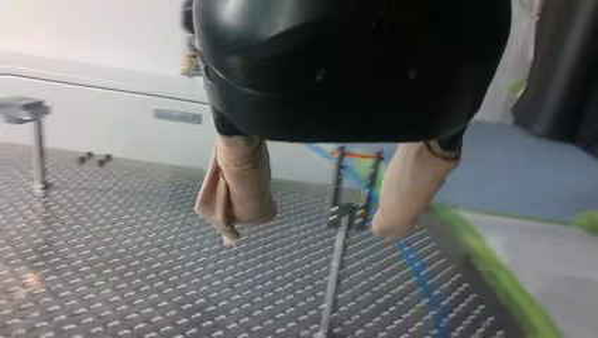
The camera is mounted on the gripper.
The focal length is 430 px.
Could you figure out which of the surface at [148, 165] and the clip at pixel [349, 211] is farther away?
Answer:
surface at [148, 165]
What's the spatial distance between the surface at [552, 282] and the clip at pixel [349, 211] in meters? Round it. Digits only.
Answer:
0.38
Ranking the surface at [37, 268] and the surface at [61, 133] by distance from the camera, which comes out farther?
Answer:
surface at [61, 133]
